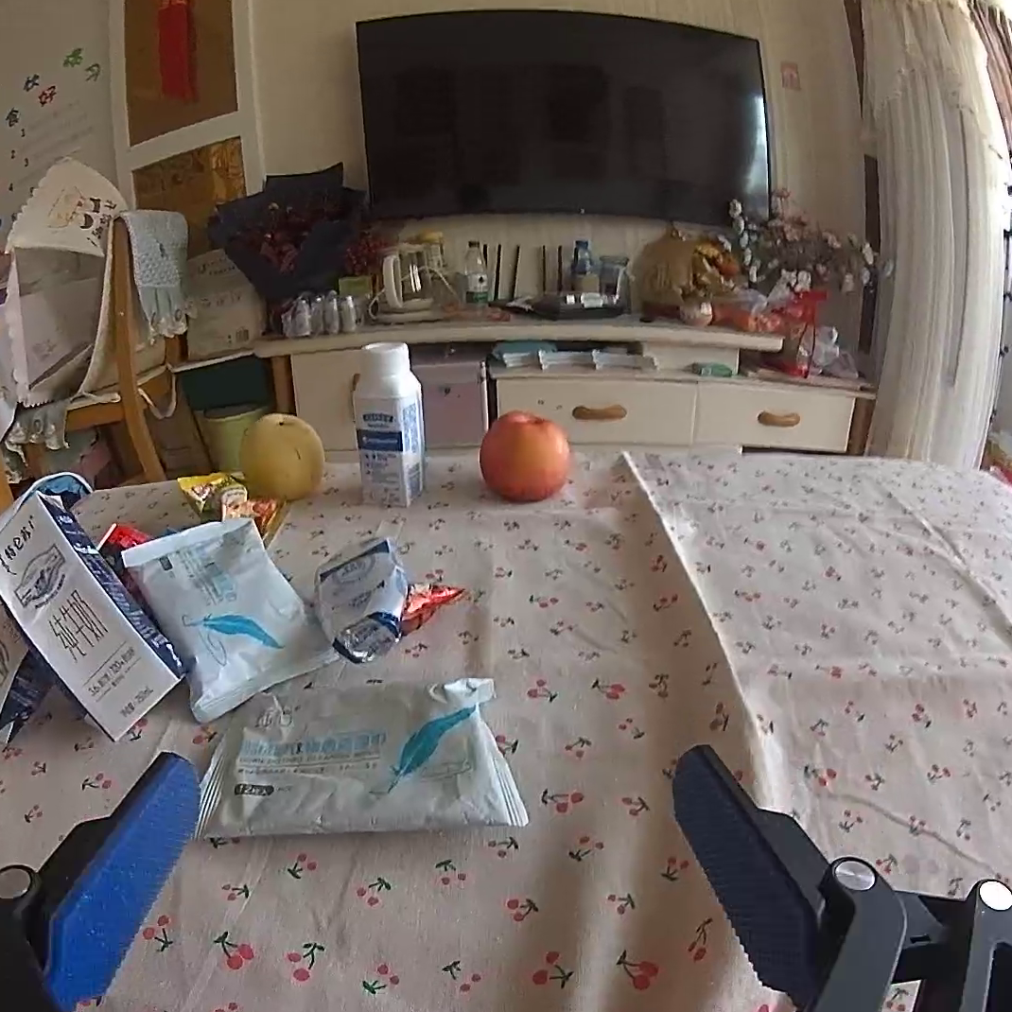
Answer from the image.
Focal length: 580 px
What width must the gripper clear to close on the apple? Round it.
8 centimetres.

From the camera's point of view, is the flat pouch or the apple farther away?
The apple.

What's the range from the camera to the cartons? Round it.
26 centimetres.

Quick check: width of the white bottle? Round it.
6 centimetres.

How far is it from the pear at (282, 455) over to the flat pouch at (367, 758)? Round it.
33 centimetres.

